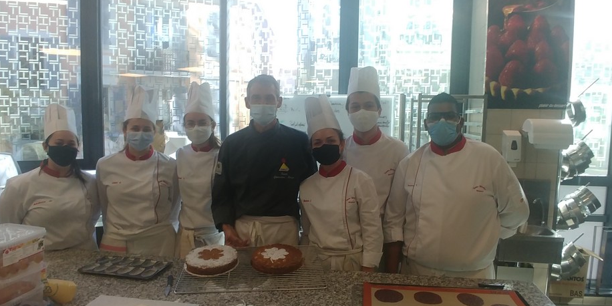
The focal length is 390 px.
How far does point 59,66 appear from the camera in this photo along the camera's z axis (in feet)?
10.5

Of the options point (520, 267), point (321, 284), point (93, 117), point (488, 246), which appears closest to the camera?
point (321, 284)

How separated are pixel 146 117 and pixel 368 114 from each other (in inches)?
46.2

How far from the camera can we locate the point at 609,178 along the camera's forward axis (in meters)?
3.39

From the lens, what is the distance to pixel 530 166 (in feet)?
9.49

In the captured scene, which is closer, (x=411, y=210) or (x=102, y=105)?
(x=411, y=210)

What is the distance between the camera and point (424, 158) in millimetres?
1866

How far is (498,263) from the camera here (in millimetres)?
2715

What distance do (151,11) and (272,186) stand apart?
2234 mm

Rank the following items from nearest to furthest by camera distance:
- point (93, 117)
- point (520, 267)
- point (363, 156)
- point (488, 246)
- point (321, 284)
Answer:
point (321, 284) → point (488, 246) → point (363, 156) → point (520, 267) → point (93, 117)

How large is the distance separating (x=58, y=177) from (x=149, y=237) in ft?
1.71

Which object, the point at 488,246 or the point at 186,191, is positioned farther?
the point at 186,191

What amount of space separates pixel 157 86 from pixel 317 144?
6.81ft

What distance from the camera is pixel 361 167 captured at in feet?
7.02

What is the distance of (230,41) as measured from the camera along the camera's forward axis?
344 centimetres

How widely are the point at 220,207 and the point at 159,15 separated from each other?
2.12 m

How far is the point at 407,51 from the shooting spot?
336cm

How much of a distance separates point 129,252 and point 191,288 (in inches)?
33.0

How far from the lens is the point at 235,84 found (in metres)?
3.47

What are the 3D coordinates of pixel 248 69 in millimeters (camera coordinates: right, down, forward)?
(-502, -729, 3434)

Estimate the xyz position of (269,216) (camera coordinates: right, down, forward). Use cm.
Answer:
(-18, 31, 193)

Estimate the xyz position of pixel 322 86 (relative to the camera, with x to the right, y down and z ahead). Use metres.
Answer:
(0.14, -0.58, 3.42)
